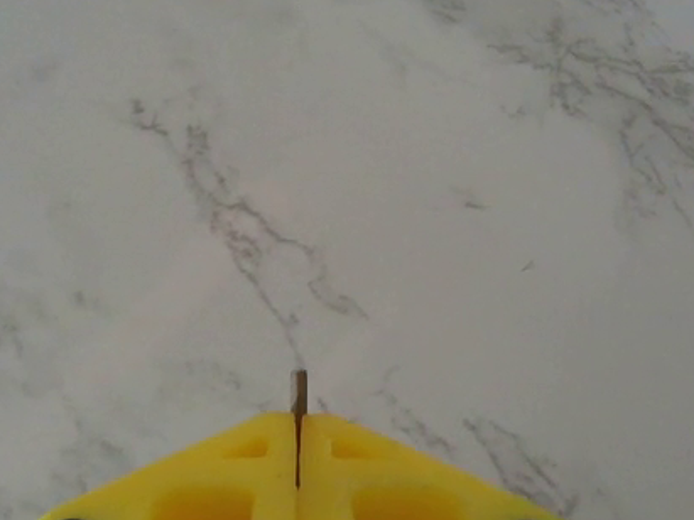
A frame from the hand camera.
the spot at (453, 411) distance from lens = 19.3 cm
measured depth of the spot at (195, 24) = 21.3 cm
the spot at (352, 76) distance from lens = 21.7 cm
the spot at (301, 304) distance from viewpoint = 19.4 cm
camera depth of the spot at (483, 399) = 19.5 cm
measured depth of the spot at (490, 372) = 19.8 cm
